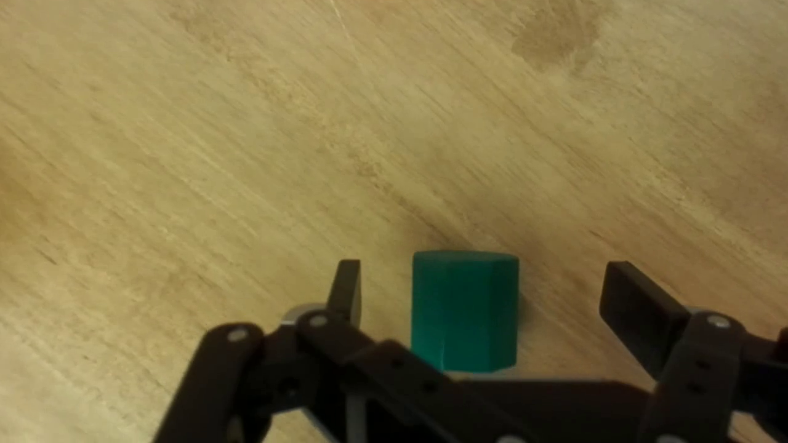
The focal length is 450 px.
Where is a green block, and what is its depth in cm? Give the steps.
Location: (464, 314)
Endpoints: (411, 310), (518, 312)
Span in pixels = sqrt((518 - 411)^2 + (312 - 310)^2) = 107 px
Physical span ≈ 3.6 cm
Distance from the camera = focal length * physical span / span in pixels = 450 * 3.6 / 107 = 15.1 cm
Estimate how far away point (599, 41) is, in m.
0.178
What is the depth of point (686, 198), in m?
0.176
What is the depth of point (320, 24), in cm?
18.8
